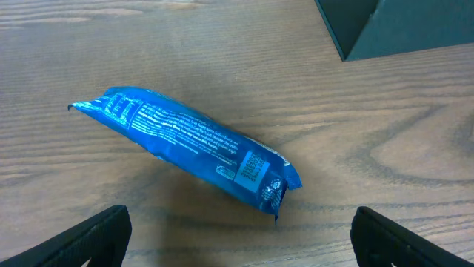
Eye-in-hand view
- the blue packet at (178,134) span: 6.1 inches
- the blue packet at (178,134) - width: 1.7 inches
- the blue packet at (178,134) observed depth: 6.9 inches
